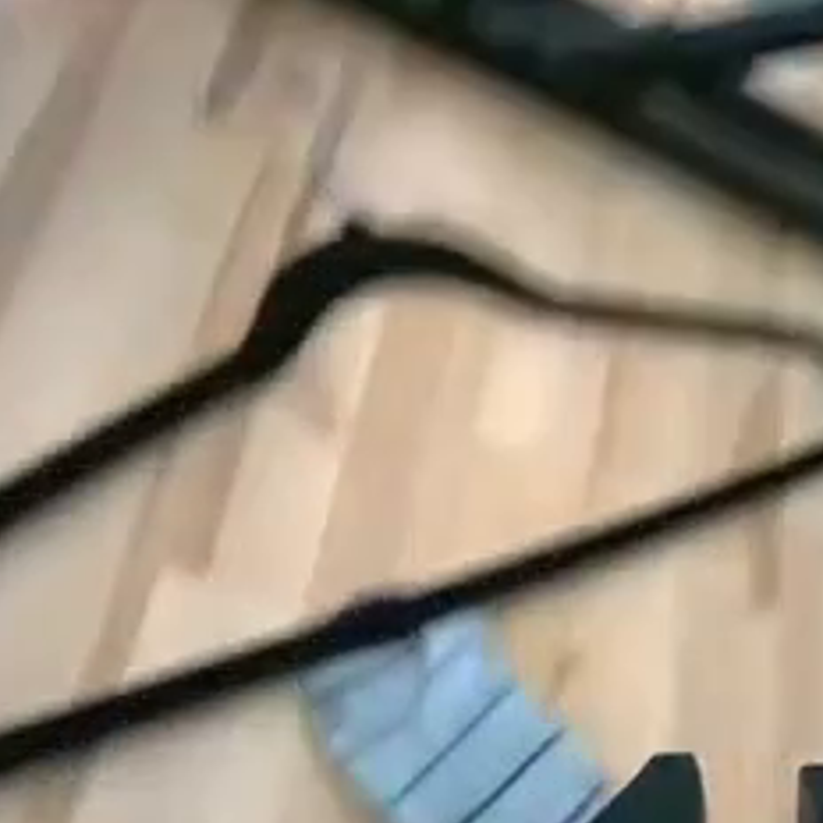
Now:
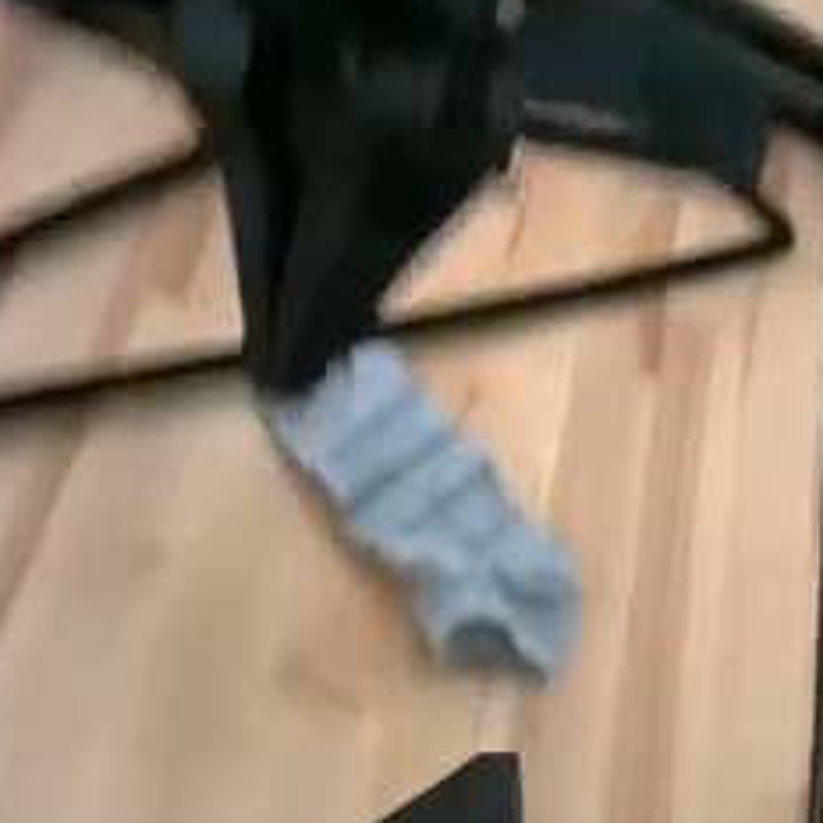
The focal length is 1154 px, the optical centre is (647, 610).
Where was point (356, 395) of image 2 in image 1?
[431, 691]
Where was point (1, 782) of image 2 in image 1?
out of view
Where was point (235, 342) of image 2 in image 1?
[287, 620]
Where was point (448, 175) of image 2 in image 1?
moved
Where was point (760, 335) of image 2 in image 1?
out of view
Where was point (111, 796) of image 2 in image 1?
out of view
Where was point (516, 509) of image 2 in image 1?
out of view
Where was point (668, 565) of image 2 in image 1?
out of view
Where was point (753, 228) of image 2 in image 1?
out of view
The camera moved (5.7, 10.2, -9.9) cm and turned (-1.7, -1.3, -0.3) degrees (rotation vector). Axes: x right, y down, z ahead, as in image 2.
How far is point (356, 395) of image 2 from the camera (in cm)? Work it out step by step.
In image 1: (431, 691)
Lens distortion: small
Without the rotation = (431, 691) rotated by (1.7, 1.3, 0.3) degrees = (458, 655)
Shift in y = 655 − 395 = 260 px
Pixels from centre = 655 − 610 = 45 px
Depth = (focal length × move down − pixels from centre × move ahead) ÷ shift = (1154 × 10.2 − 45 × (-9.9)) ÷ 260 = (11770.8 − (-445.5)) ÷ 260 = 12216.3 ÷ 260 = 47.0 cm
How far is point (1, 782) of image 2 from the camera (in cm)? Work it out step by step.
In image 1: out of view, so can't triangulate
Depth by eye ≈ 35.7 cm
